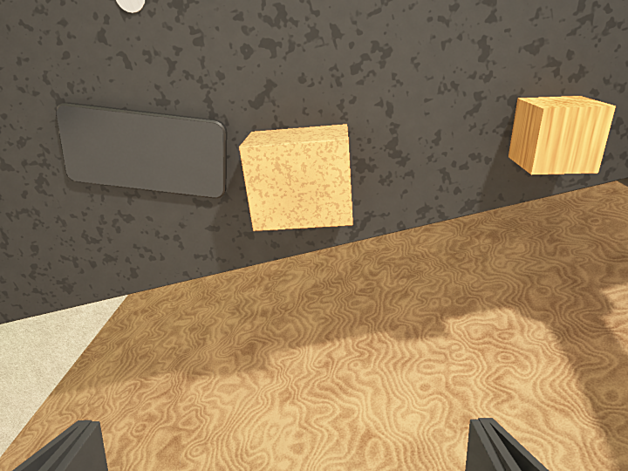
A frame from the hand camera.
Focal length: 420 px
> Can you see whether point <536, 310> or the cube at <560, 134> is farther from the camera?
point <536, 310>
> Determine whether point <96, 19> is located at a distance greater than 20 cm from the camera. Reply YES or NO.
YES.
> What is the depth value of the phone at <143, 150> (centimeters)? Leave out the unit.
38.7
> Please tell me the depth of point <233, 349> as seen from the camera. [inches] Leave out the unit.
29.3
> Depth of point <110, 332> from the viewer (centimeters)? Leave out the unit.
92.6
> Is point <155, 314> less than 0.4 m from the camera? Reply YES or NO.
NO.
